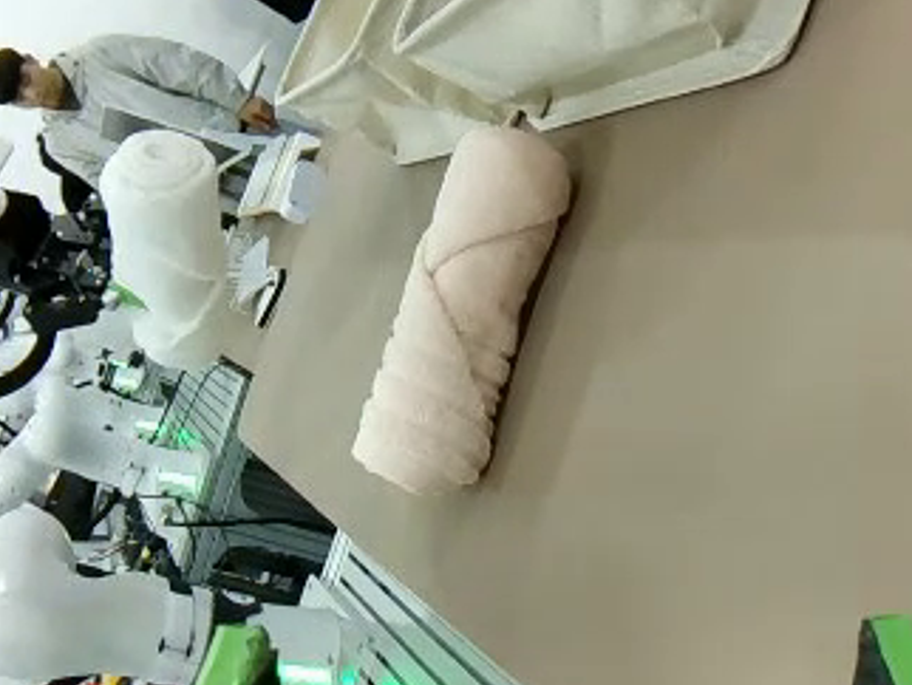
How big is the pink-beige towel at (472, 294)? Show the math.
True size ≈ 21.5 cm
Edges: (407, 491), (526, 134)
Apparent size = sqrt((526 - 407)^2 + (491 - 134)^2) = 376 px
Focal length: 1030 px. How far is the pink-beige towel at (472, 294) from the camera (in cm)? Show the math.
Distance = focal length * true size / apparent size = 1030 * 21.5 / 376 = 58.9 cm
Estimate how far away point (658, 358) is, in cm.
48.1
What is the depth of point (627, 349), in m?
0.51
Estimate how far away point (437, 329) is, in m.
0.57
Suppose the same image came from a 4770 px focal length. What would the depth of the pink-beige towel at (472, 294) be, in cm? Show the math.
Distance = focal length * true size / apparent size = 4770 * 21.5 / 376 = 272.8 cm
